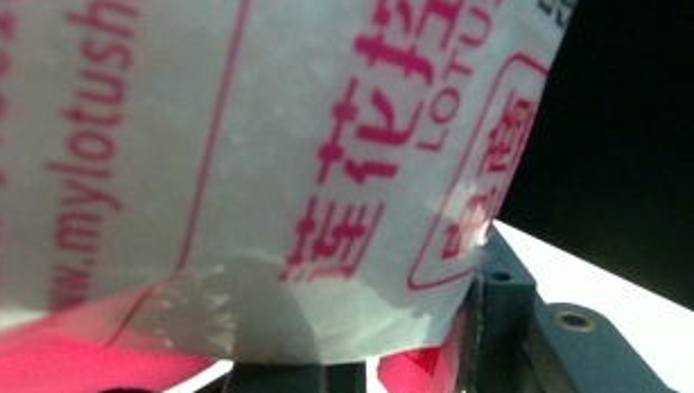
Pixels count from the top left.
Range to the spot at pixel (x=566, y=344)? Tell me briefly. Depth: 6.6 centimeters.
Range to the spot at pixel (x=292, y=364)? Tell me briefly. Depth: 6.5 centimeters.
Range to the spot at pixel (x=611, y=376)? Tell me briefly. Depth: 6.0 centimeters.
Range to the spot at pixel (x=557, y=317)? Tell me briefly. Depth: 7.2 centimeters.
